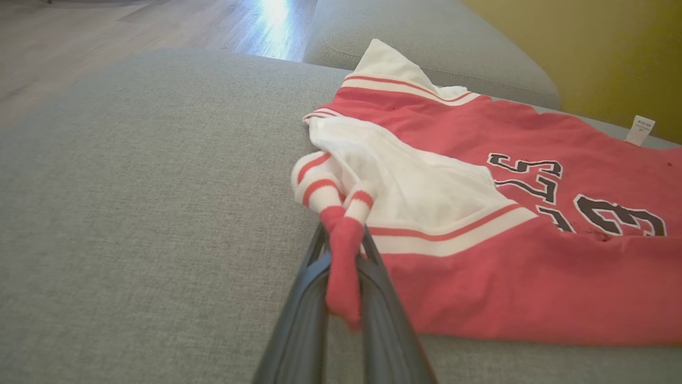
Can you tell how far the surface at (x=237, y=128) is from the camera?
Answer: About 20.7 cm.
Looking at this photo, what's the depth of the surface at (x=514, y=300)?
Answer: Close to 13.1 cm.
Is the distance from the camera to the surface at (x=503, y=179) greater than the distance to the surface at (x=139, y=187)?
Answer: yep
From this vantage point, how far off is the surface at (x=224, y=329)?
Answer: 11.6 cm from the camera.
The surface at (x=319, y=176) or the surface at (x=527, y=296): which one is nearer the camera?
Answer: I'd say the surface at (x=319, y=176).
Tell me how far it is between the surface at (x=514, y=300) and the surface at (x=319, y=176).
Answer: Estimated: 11.8 cm.
